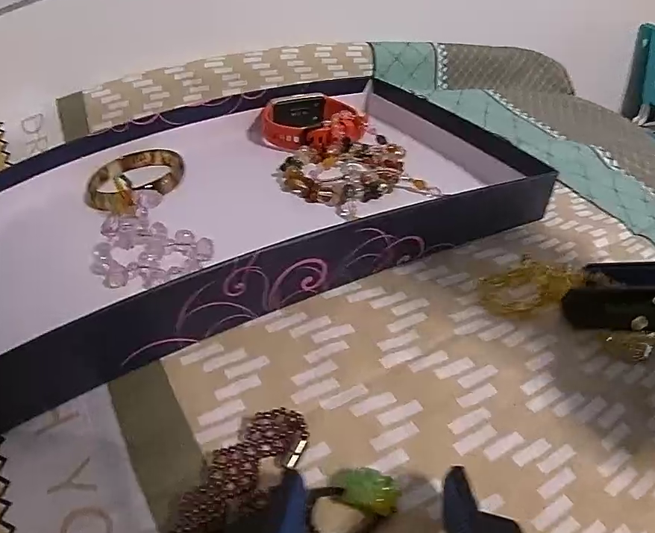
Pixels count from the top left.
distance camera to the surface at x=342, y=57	0.419 metres
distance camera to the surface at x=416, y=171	0.275 metres
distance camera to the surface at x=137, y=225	0.222 metres
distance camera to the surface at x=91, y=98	0.318 metres
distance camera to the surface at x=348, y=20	0.421 metres
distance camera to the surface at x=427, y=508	0.114 metres
